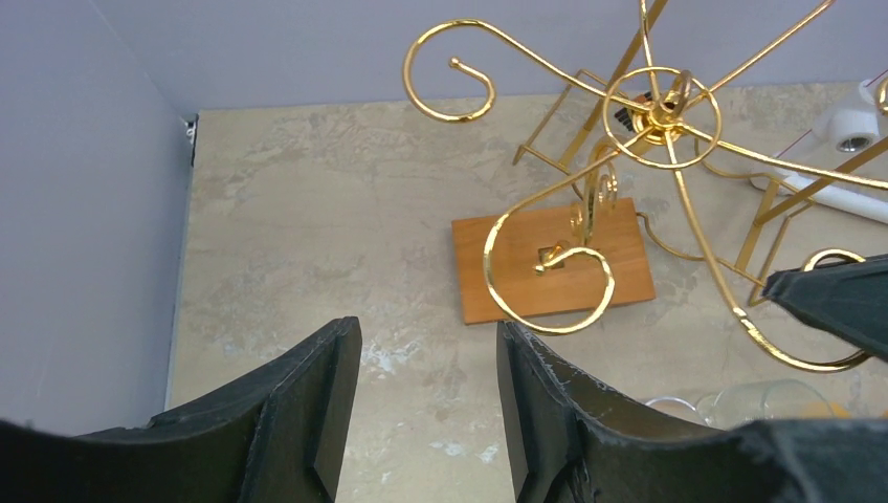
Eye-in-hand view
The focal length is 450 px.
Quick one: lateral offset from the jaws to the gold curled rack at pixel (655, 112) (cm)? 11.2 cm to the right
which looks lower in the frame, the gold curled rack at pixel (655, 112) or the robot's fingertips the robot's fingertips
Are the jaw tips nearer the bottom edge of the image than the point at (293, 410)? no
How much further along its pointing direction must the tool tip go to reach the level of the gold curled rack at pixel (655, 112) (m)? ~0.126 m
